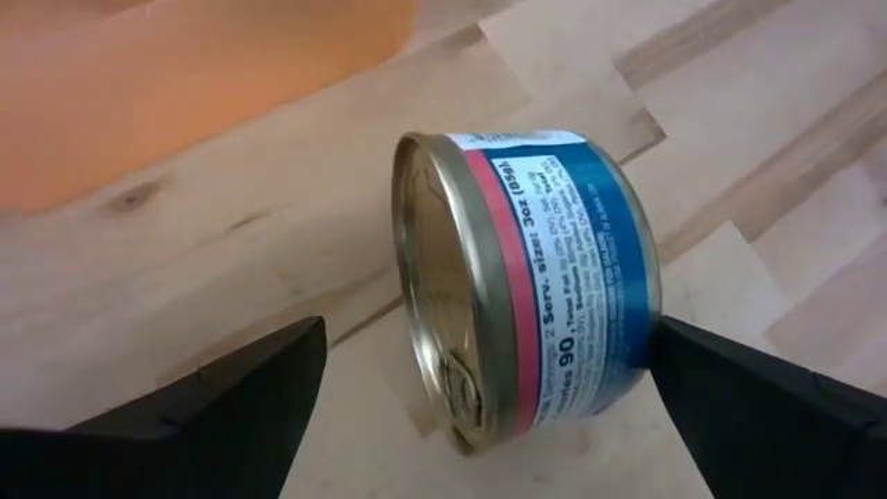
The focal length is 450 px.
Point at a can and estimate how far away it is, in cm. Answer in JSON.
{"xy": [534, 277], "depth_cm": 8.7}
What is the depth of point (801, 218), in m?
0.195
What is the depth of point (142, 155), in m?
0.161
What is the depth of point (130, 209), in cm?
15.9
